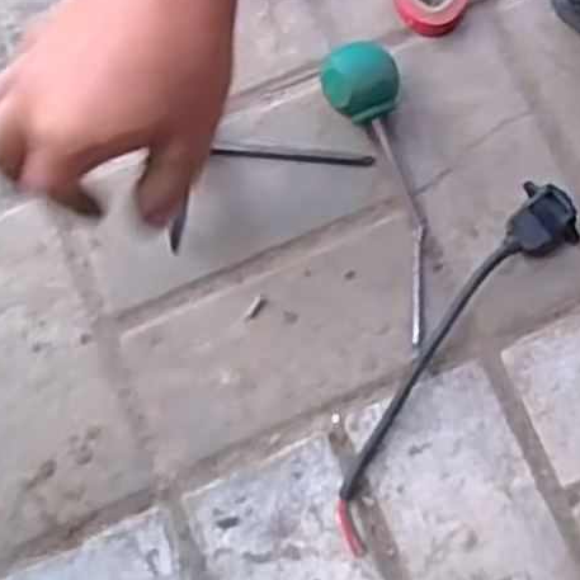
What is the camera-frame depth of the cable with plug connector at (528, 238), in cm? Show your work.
Edge pixels: (565, 191), (346, 542)
True size across the line of sight: about 24.0 cm
Size in the image = sqrt((565 - 346)^2 + (542 - 191)^2) = 414 px
Focal length: about 990 px
Depth = focal length * true size / size in the image = 990 * 24.0 / 414 = 57.4 cm
